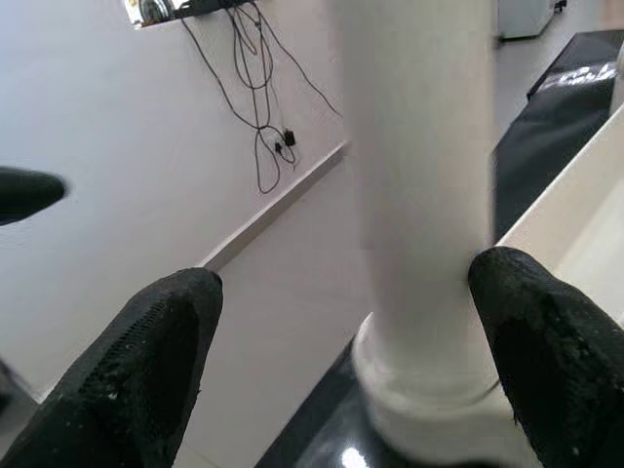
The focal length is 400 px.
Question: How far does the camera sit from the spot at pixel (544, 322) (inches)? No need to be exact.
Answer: 3

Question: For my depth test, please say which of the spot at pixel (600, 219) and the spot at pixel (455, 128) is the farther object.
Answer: spot at pixel (600, 219)

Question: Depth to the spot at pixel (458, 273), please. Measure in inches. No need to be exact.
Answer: 4

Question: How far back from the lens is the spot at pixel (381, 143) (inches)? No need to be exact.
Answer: 4

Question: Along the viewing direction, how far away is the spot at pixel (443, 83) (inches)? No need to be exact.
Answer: 3

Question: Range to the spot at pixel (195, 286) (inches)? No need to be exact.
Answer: 3

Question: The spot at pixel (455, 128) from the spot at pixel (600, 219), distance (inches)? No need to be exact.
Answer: 5

